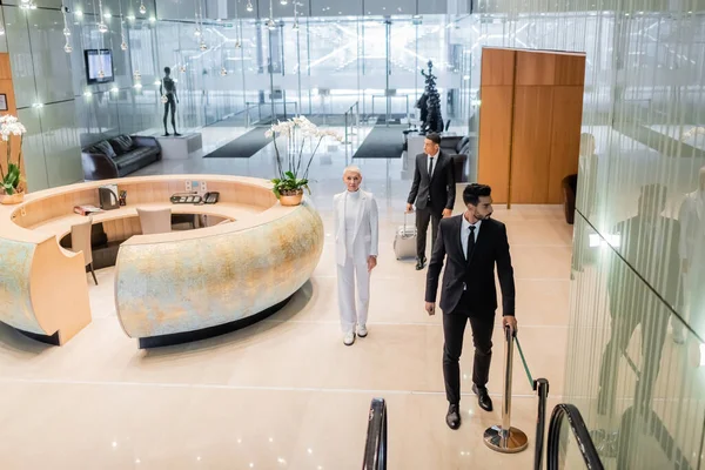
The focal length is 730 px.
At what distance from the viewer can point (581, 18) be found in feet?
15.1

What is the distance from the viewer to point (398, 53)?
1981 centimetres

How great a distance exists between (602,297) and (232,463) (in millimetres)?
2759

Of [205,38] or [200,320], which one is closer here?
[200,320]

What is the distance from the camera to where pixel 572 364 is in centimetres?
450

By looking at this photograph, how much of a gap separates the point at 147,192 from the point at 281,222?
338 centimetres

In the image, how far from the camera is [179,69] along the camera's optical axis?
20922 millimetres

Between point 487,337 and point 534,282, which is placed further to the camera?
point 534,282

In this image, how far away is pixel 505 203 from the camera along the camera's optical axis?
40.8 feet

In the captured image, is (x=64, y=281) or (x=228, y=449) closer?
(x=228, y=449)

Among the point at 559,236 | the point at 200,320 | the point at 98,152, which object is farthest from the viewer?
the point at 98,152

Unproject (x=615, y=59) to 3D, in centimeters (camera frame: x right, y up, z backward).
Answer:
(136, 91, -377)

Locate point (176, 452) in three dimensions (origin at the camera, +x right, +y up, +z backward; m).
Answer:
(-1.26, -1.56, -5.19)

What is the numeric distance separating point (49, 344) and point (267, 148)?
1376 centimetres

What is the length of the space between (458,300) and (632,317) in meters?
1.61

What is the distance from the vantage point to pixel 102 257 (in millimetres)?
9422

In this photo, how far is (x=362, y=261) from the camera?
6648 mm

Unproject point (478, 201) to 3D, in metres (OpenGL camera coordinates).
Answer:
(0.82, 0.22, -4.73)

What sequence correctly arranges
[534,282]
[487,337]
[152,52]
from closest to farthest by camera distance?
[487,337]
[534,282]
[152,52]

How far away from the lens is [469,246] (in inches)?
193

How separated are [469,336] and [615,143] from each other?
358 centimetres

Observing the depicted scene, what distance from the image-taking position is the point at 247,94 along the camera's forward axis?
21031mm

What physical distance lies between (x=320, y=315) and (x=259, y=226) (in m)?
1.21
